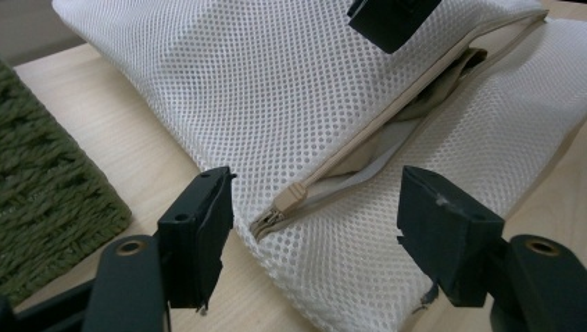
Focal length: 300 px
From the camera, how far is the point at (390, 163)?
1) 10.5cm
2) 18.7cm
2)

What's the camera-distance offset of the point at (522, 49) beyond the point at (569, 302)?
1) 10.0cm
2) 20.5cm
3) 42.1cm
4) 86.5cm
2)

How far into the scene is the point at (250, 189), counting from the camera?
1) 27.2cm
2) 15.7cm
2)

